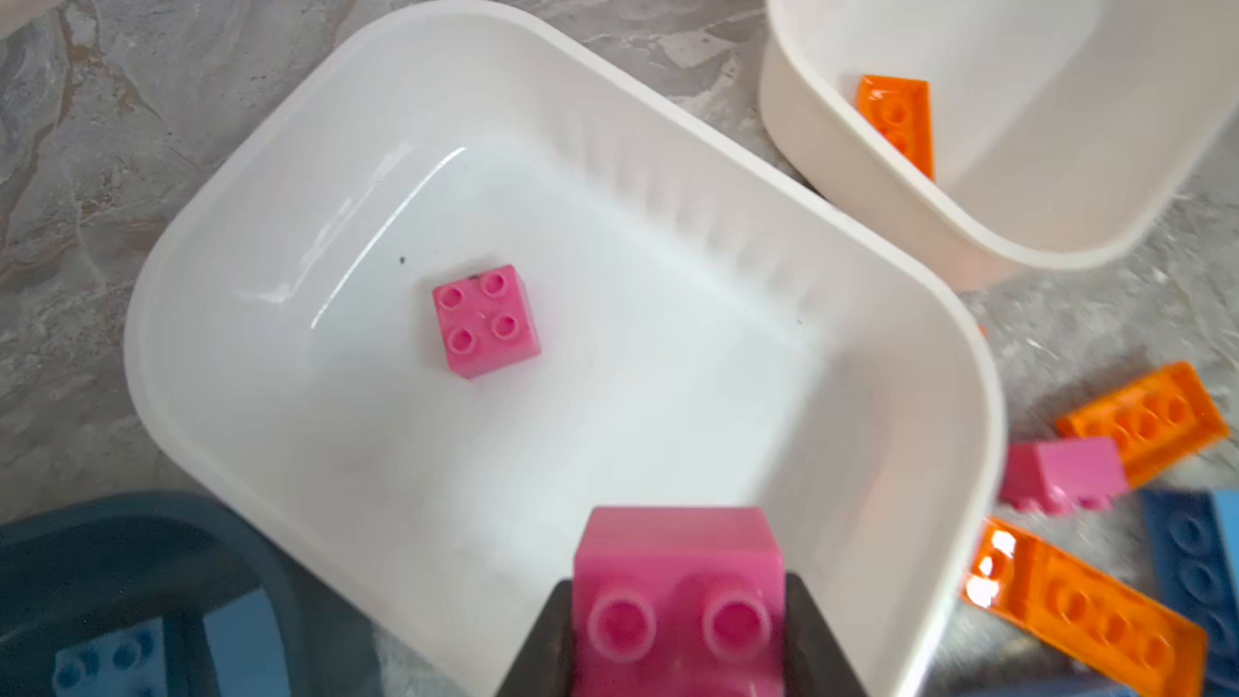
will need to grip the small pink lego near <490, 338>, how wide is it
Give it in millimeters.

~32 mm.

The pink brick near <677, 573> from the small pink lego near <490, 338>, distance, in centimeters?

~14 cm.

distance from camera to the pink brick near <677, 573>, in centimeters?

~8 cm.

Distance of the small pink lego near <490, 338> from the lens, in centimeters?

~20 cm.

